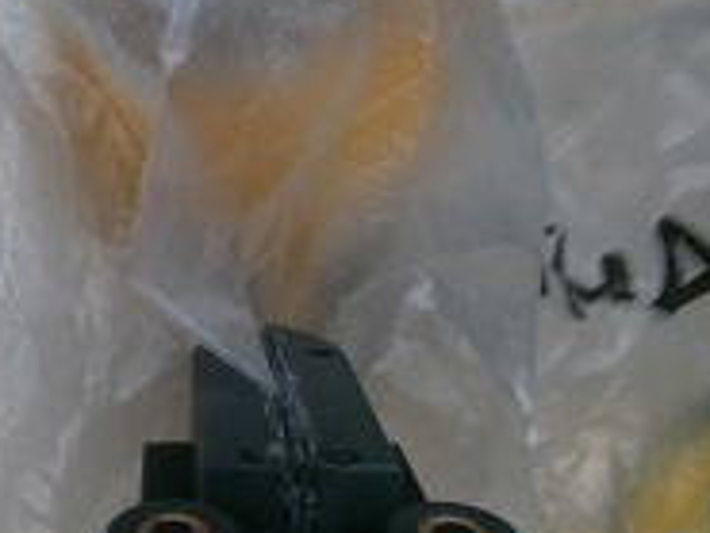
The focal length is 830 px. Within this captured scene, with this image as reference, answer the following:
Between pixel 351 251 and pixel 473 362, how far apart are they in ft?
0.100

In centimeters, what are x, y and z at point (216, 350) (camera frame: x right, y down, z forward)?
(-2.0, 1.2, 11.7)

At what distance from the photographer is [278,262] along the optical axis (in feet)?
0.498

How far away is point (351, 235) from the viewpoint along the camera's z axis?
0.157 metres

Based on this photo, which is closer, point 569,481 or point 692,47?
point 569,481

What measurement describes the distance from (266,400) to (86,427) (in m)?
0.072

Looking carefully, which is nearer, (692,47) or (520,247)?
(520,247)

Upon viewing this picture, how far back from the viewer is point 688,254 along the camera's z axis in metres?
0.229

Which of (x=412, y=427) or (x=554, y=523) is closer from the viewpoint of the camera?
(x=412, y=427)

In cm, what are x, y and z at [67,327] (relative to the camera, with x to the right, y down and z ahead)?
(-5.6, 1.2, 15.6)

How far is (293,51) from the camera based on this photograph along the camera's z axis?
0.527ft

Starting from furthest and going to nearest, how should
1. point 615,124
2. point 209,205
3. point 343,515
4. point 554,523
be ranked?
point 615,124 → point 554,523 → point 209,205 → point 343,515

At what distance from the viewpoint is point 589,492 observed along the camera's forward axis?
0.673 feet

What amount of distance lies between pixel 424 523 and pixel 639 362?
0.153 m

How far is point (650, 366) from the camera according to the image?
216 millimetres

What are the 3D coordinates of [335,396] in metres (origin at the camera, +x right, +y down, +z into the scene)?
(-0.002, 0.015, 0.097)

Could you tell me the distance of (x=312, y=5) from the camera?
16.2cm

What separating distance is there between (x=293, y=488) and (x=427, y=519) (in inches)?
0.52

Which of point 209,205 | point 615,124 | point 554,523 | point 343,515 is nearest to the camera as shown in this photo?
point 343,515

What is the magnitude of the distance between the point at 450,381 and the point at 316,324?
27mm

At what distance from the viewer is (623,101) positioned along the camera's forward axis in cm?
25.7

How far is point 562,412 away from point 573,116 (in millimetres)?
88

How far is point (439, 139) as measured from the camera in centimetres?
16.2
